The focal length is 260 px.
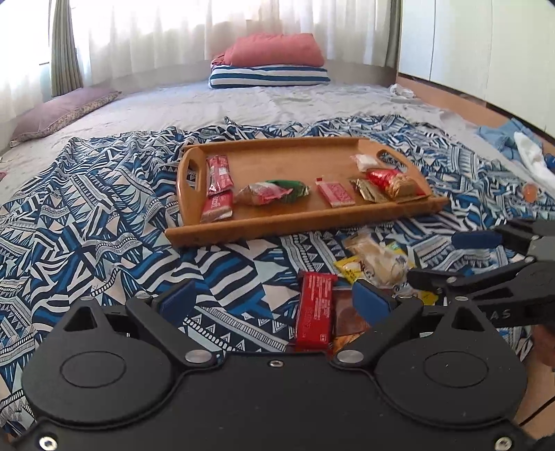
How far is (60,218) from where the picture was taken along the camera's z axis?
11.80 inches

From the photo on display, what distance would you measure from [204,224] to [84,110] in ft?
4.372

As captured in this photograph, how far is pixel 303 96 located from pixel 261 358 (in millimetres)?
1077

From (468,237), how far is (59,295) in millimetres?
422

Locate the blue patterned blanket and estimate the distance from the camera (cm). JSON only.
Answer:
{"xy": [86, 215], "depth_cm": 30.9}

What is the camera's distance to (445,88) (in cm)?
105.4

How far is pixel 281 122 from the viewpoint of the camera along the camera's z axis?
0.633 meters

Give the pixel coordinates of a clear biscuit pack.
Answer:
(376, 257)

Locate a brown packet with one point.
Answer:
[347,313]

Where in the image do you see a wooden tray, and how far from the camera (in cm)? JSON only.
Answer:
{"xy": [284, 153], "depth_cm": 46.0}

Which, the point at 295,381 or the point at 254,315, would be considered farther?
the point at 254,315

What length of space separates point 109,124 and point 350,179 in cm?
85.0

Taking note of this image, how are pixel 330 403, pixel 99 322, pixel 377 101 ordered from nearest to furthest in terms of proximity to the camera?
pixel 330 403
pixel 99 322
pixel 377 101

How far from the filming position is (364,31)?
1381 mm

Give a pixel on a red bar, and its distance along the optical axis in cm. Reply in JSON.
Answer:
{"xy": [314, 308], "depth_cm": 19.5}

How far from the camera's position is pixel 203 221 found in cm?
27.9

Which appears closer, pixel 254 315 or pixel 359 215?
pixel 254 315

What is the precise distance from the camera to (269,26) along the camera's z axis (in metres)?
1.333

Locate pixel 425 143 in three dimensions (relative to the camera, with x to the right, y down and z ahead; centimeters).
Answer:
(40.5, -20.3, 59.6)

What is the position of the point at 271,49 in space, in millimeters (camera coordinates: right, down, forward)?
(-23, -904, 1169)

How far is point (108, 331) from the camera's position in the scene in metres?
0.061

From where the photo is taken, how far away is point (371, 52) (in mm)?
1477
